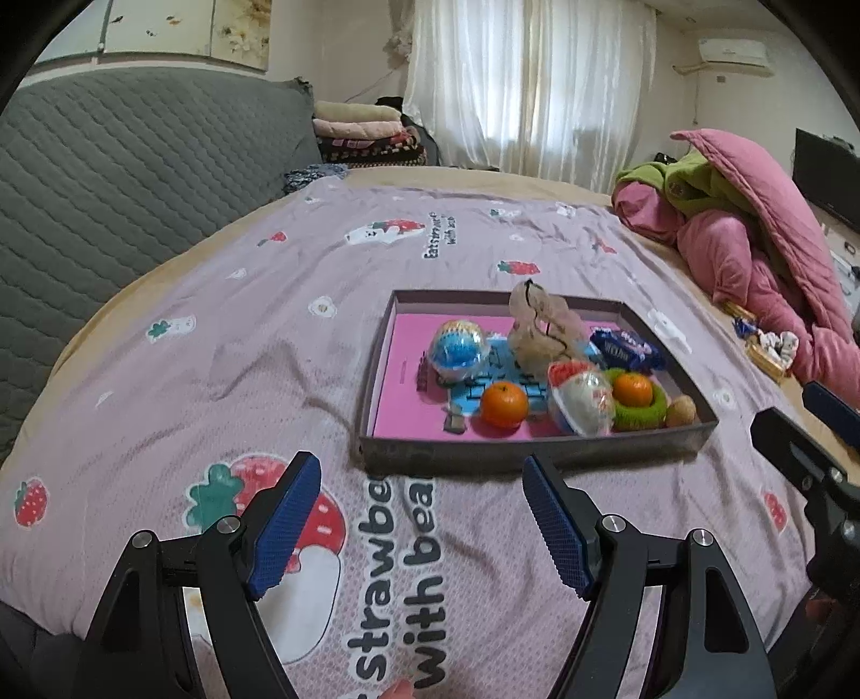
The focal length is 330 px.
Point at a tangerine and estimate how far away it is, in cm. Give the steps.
Pixel: (503, 405)
Endpoints: (482, 393), (525, 420)
Apparent size = sqrt((525 - 482)**2 + (420 - 393)**2) = 51 px
Actual size ~ 3.9 cm
Distance from the camera = focal length * actual size / apparent size = 330 * 3.9 / 51 = 25.2 cm
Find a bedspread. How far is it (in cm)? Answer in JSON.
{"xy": [215, 377], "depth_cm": 28.8}
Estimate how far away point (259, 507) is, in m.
0.078
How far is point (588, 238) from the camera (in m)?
0.654
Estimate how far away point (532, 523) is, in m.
0.193
